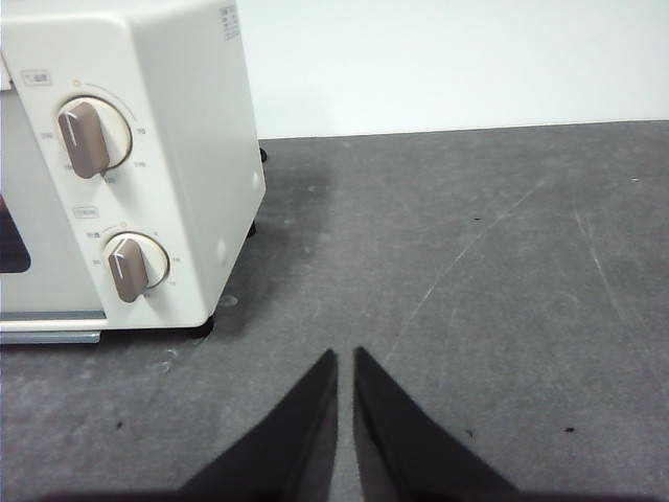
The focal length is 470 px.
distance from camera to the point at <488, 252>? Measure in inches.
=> 16.1 in
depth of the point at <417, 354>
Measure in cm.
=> 30.7 cm
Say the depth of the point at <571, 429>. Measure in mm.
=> 252 mm
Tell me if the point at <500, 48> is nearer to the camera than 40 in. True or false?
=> True
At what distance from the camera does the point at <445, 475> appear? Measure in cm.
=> 6.8 cm
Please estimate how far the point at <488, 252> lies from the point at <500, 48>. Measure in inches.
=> 14.7 in
